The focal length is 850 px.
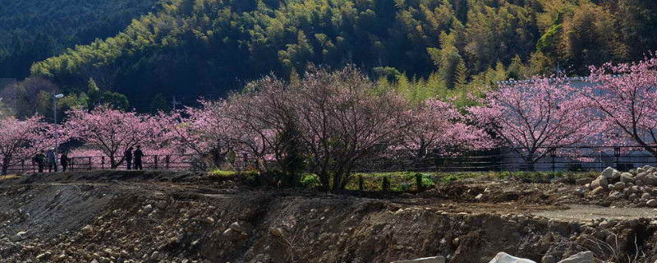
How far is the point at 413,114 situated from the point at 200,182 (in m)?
7.62

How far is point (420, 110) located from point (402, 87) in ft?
80.8

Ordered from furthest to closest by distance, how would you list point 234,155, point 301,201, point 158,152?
1. point 158,152
2. point 234,155
3. point 301,201

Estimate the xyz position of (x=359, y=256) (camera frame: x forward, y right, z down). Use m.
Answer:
(16.50, 0.59, 2.42)

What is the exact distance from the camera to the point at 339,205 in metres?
18.8

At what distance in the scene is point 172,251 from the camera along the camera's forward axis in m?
20.4

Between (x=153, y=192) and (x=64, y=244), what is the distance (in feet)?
9.43

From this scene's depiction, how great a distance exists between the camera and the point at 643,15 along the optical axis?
56.6 m

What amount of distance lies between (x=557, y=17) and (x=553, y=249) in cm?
5553

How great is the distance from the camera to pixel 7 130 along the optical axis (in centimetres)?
5356

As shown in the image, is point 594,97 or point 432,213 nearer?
point 432,213

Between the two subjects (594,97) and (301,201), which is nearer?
(301,201)

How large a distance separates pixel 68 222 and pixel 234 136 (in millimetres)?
5481

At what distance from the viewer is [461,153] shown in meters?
34.7

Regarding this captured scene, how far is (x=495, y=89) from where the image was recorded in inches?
1650

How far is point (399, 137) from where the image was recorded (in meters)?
23.8

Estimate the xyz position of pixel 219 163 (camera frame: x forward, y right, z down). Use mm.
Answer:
(32812, -4177, 1245)

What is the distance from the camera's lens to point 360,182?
80.3 ft

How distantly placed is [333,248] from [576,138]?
17.7 metres

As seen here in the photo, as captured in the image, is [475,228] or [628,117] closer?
[475,228]

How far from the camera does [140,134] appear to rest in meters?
49.0

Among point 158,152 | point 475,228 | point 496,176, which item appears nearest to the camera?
point 475,228

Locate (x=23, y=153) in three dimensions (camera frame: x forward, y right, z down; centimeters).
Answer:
(5519, -1970, 141)
